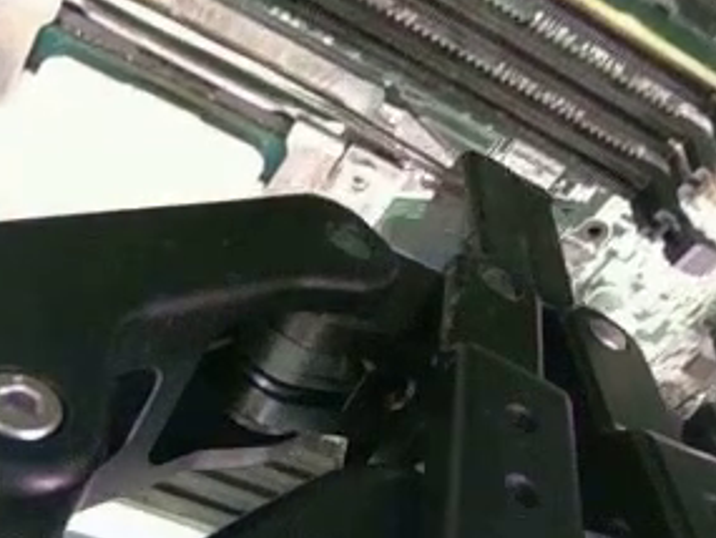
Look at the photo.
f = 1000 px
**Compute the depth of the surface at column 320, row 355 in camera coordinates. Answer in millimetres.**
~109 millimetres.

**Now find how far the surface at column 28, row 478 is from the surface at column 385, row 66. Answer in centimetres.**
~11.0 centimetres.

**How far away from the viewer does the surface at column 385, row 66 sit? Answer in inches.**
~6.4 inches.

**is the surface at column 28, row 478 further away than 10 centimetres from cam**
No.

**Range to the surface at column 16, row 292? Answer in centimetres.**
~8.2 centimetres.

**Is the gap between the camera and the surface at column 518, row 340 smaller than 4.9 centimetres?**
No.

